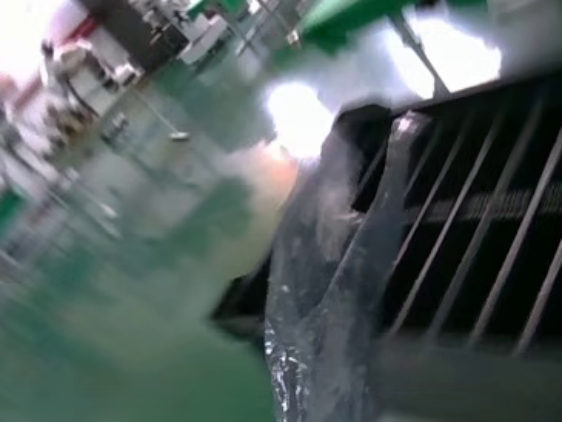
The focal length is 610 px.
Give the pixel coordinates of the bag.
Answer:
(325, 307)

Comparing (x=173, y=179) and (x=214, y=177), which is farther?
(x=173, y=179)

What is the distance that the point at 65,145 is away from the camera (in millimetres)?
4684

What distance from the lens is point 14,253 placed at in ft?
20.68

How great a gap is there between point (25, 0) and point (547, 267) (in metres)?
8.37

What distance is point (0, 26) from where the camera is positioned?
24.318ft

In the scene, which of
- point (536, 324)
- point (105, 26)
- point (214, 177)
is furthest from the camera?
point (105, 26)

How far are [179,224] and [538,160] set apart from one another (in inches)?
133.24

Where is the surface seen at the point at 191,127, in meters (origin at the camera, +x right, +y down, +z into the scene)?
(-0.758, -0.704, 5.175)

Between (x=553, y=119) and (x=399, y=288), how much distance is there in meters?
0.21

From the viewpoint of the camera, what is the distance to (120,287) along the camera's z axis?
3792 mm

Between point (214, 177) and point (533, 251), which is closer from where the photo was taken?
point (533, 251)

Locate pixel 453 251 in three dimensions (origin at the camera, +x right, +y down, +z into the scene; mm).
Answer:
(151, 36, 531)

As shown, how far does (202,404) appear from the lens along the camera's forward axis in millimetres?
2264

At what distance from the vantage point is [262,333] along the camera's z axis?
566 millimetres

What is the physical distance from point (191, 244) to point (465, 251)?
9.855 feet

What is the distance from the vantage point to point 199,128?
16.377 ft

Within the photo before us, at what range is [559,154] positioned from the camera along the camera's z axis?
51.3 cm
